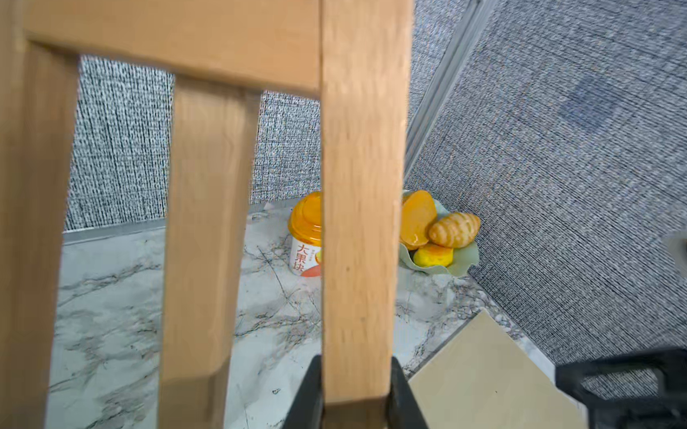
Query: Could you estimate how much farther the spot at (130, 353) is from the camera than the spot at (60, 150)?
Result: about 0.228 m
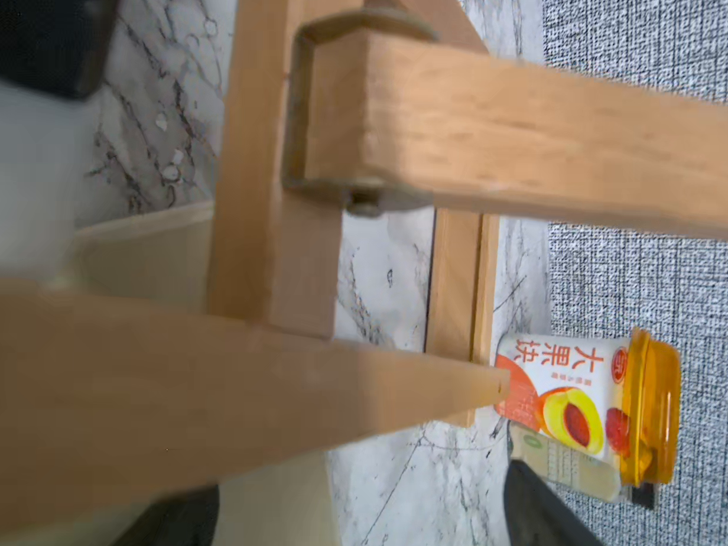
Query: Could you estimate how much farther the spot at (590, 292) is from the camera than the spot at (293, 4)?
Result: about 0.369 m
